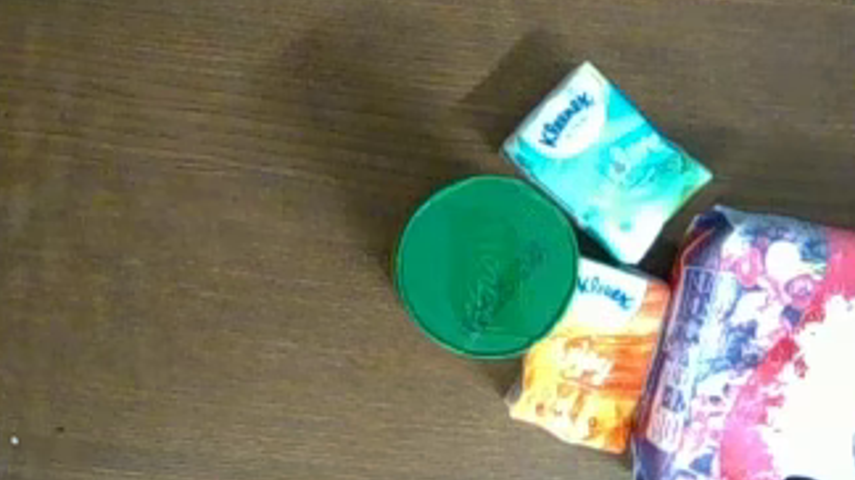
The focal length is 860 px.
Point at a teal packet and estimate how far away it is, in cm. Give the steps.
Position in the image: (589, 149)
Edge pixels: (541, 103), (667, 219)
Apparent size = sqrt((667 - 541)^2 + (219 - 103)^2) = 171 px
Real size ≈ 7.2 cm
Depth = focal length * real size / apparent size = 860 * 7.2 / 171 = 36.2 cm
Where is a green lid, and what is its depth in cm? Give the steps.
Position in the image: (489, 254)
Edge pixels: (446, 346), (527, 186)
Apparent size = sqrt((527 - 446)^2 + (346 - 186)^2) = 179 px
Real size ≈ 6.5 cm
Depth = focal length * real size / apparent size = 860 * 6.5 / 179 = 31.2 cm
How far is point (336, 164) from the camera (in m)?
0.394
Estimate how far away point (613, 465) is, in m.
0.387
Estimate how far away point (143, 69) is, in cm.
39.8
